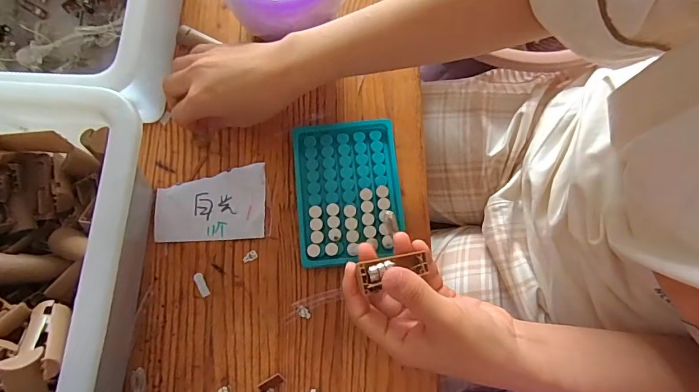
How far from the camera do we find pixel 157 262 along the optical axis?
1.209ft

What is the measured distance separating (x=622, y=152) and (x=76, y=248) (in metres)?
0.396

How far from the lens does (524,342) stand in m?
0.263

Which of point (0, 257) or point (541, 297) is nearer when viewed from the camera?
point (0, 257)

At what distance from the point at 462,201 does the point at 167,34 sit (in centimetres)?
34.6

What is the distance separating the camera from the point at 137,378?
341 millimetres

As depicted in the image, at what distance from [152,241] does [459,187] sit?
1.016 ft

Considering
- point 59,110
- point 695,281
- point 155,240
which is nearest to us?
point 695,281

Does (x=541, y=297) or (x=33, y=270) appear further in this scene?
(x=541, y=297)

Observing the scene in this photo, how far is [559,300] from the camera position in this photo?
0.383m

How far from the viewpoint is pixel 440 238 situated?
46.1 centimetres

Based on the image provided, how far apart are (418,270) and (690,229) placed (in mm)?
172

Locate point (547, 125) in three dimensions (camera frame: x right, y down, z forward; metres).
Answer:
(0.196, -0.070, 0.410)

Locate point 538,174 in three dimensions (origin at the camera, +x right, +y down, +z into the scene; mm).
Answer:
(178, -20, 392)

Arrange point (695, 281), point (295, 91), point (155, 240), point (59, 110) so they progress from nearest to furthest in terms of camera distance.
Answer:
point (695, 281) → point (59, 110) → point (295, 91) → point (155, 240)

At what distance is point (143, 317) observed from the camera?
0.353 meters

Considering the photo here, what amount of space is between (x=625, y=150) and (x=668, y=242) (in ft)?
0.238

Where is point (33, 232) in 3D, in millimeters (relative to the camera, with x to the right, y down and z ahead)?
(-230, 26, 302)

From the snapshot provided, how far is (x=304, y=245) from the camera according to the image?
0.366 metres

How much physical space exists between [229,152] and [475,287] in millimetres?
273

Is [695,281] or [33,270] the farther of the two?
[33,270]

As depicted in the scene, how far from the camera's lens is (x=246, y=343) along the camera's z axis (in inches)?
14.02

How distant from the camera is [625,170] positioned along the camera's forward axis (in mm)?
308
